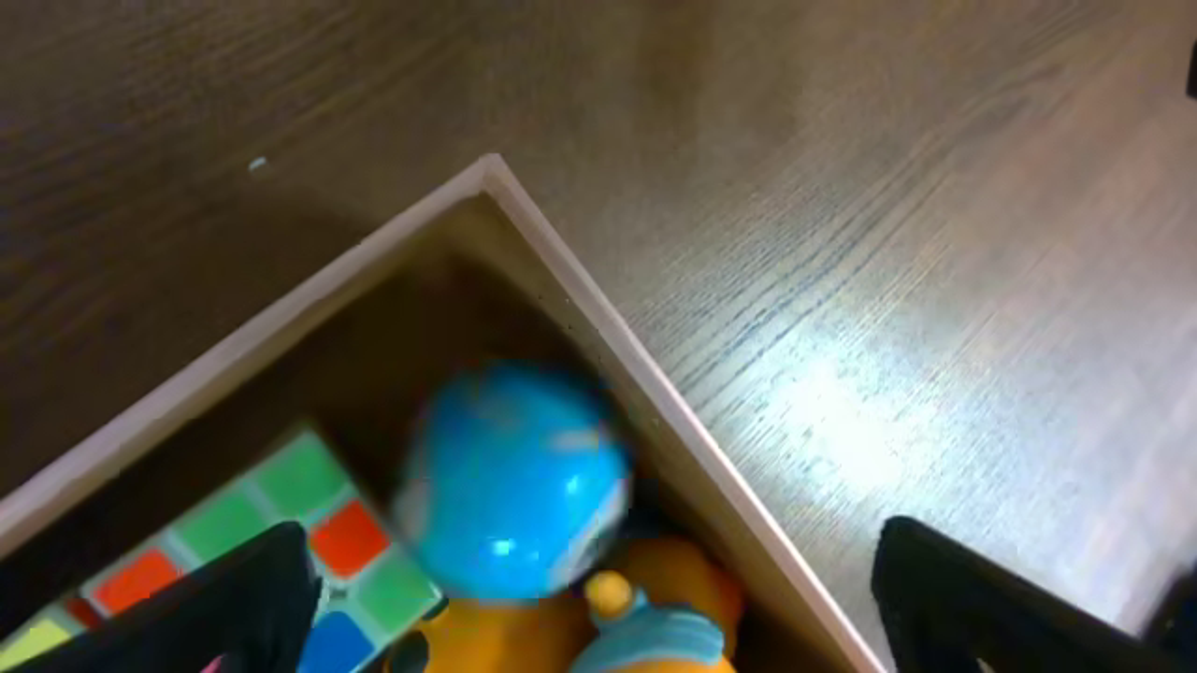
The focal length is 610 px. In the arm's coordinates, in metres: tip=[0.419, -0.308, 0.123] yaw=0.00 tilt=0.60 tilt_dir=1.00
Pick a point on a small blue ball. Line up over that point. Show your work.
Small blue ball: pixel (509, 507)
Spot straight below the gripper: (508, 475)
Offset right in the image ≈ 0.000 m
Offset up in the image ≈ -0.009 m
Image right, in the arm's axes = (cos(yaw), sin(yaw)) = (cos(0.00), sin(0.00)) = (1.000, 0.000)
Image up, in the arm's axes = (-sin(yaw), cos(yaw)) = (0.000, 1.000)
Move = offset right · image right + offset up · image up = 0.000 · (1.000, 0.000) + (-0.009) · (0.000, 1.000) = (0.000, -0.009) m
Goal = tip + move = (0.419, -0.308) + (0.000, -0.009) = (0.419, -0.317) m
Length of the move = √(0.000² + (-0.009)²) = 0.009 m
Already lined up (within 0.02 m)? 0.009 < 0.02, so yes
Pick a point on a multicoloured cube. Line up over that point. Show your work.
Multicoloured cube: pixel (296, 488)
Spot straight below the gripper: (508, 475)
Offset right in the image ≈ -0.051 m
Offset up in the image ≈ -0.002 m
Image right, in the arm's axes = (cos(yaw), sin(yaw)) = (cos(0.00), sin(0.00)) = (1.000, 0.000)
Image up, in the arm's axes = (-sin(yaw), cos(yaw)) = (0.000, 1.000)
Move = offset right · image right + offset up · image up = -0.051 · (1.000, 0.000) + (-0.002) · (0.000, 1.000) = (-0.051, -0.002) m
Goal = tip + move = (0.419, -0.308) + (-0.051, -0.002) = (0.368, -0.310) m
Length of the move = √((-0.051)² + (-0.002)²) = 0.051 m
Already lined up (within 0.02 m)? 0.051 ≥ 0.02, so no
